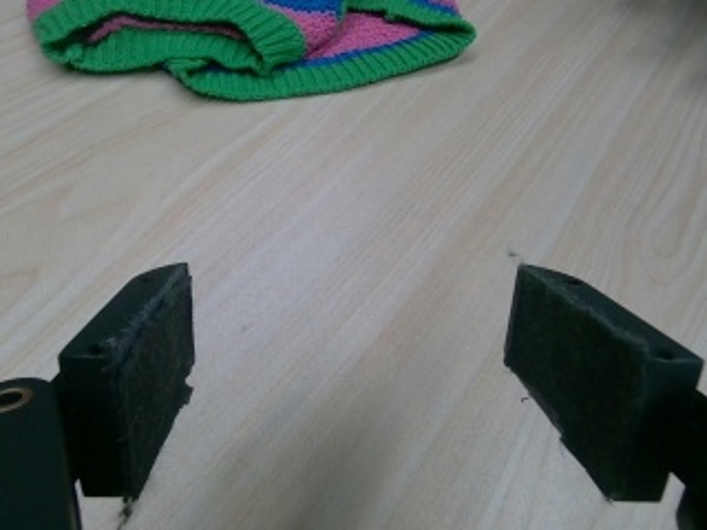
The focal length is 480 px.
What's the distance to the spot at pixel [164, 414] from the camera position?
3.1 inches

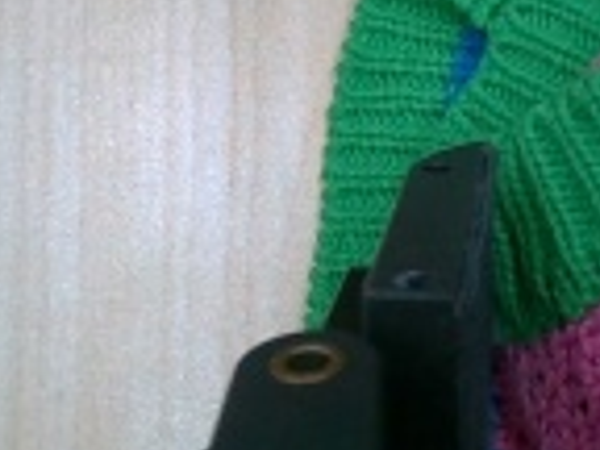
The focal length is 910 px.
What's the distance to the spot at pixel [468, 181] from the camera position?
3.5 inches

